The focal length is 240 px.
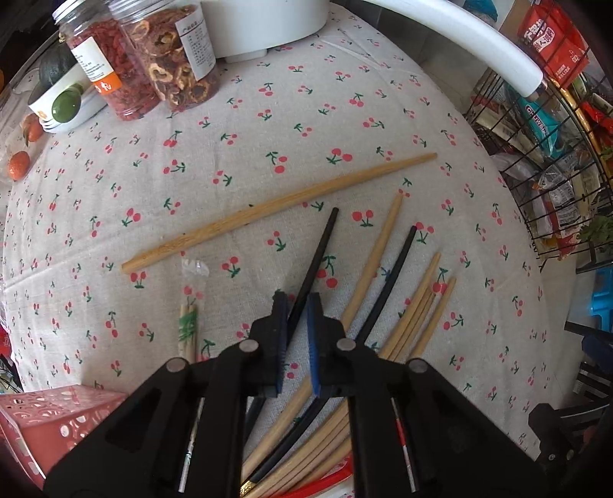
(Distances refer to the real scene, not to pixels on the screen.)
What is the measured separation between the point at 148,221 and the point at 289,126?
0.118m

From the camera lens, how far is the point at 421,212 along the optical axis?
0.140 meters

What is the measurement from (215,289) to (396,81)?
0.236 meters

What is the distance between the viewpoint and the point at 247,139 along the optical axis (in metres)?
0.151

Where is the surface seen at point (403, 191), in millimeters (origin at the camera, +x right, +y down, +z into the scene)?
(72, -33, 144)

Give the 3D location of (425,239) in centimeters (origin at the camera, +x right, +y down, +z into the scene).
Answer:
(8.3, -0.1, 13.5)

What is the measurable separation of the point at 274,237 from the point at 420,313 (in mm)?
98

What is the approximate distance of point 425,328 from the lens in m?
0.120

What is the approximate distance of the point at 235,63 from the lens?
0.176 meters

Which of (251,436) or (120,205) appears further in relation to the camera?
(120,205)

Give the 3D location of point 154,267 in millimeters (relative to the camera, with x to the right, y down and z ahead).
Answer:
(-89, 16, 128)

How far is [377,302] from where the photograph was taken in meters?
0.124

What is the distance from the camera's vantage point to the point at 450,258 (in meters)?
0.132

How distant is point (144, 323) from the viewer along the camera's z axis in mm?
119

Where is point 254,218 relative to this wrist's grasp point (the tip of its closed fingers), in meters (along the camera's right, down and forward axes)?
(-0.024, -0.048, 0.005)

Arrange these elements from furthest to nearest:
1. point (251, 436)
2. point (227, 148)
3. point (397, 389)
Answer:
point (227, 148) > point (251, 436) > point (397, 389)

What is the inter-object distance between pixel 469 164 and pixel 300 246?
15.8 centimetres

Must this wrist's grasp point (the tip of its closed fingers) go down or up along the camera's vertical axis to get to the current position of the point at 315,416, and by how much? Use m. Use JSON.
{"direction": "down", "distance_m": 0.064}

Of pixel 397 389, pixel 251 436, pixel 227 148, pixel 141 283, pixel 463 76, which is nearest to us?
pixel 397 389

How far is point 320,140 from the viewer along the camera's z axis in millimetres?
152

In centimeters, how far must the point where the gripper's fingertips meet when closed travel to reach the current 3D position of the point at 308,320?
3.0

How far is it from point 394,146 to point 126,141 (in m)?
0.220

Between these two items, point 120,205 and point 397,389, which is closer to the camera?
point 397,389

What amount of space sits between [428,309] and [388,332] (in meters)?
0.030

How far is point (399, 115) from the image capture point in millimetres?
161

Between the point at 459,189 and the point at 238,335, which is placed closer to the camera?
the point at 238,335

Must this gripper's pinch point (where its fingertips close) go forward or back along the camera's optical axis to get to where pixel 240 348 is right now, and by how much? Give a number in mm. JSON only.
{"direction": "back", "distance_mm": 56}
